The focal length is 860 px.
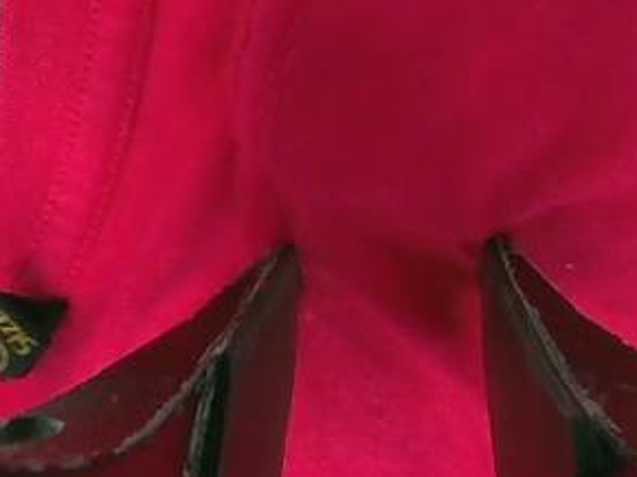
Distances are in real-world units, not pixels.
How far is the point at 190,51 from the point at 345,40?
0.083 ft

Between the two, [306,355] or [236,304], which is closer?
[236,304]

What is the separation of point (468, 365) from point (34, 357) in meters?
0.078

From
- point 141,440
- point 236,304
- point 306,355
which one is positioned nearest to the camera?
point 141,440

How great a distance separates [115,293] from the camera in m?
0.156

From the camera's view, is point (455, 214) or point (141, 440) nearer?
point (141, 440)

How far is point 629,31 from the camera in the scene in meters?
0.134

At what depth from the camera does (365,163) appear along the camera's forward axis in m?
0.145

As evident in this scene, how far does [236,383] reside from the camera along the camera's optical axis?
0.094m

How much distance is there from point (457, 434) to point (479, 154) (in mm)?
57

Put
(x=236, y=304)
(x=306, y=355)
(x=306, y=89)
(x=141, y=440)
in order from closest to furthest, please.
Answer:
1. (x=141, y=440)
2. (x=236, y=304)
3. (x=306, y=89)
4. (x=306, y=355)

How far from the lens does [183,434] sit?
0.077 m

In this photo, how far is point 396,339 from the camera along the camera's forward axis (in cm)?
16.0

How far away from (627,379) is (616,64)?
67mm

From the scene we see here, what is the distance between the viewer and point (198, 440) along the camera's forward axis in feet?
0.259

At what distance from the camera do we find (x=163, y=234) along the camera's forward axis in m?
0.152

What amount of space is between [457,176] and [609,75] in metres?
0.030

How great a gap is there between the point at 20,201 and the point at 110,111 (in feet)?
0.074

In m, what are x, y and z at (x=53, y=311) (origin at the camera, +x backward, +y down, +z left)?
(-0.156, 0.012, 0.046)

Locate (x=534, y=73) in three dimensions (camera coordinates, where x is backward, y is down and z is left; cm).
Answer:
(-13.9, -2.7, -3.6)

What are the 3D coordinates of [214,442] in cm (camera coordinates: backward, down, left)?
(-8.4, 1.9, 1.0)

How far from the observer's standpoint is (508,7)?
0.135 meters

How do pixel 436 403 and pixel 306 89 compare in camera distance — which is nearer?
pixel 306 89
